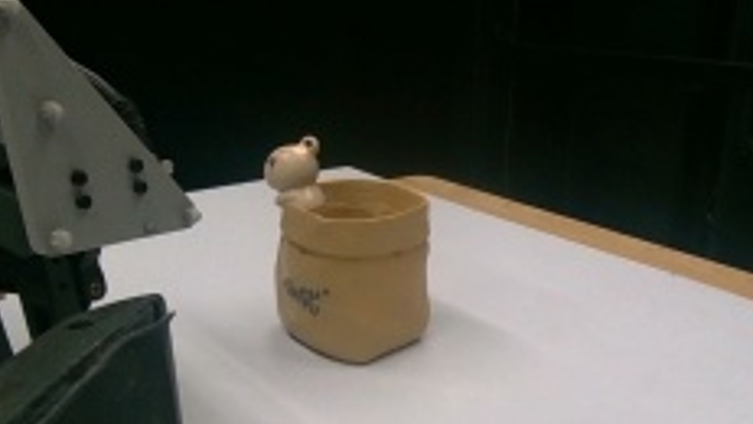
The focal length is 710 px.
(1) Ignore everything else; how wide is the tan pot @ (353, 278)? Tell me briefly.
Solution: Just about 3.0 inches.
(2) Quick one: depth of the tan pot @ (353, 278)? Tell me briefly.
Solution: Close to 13.5 inches.
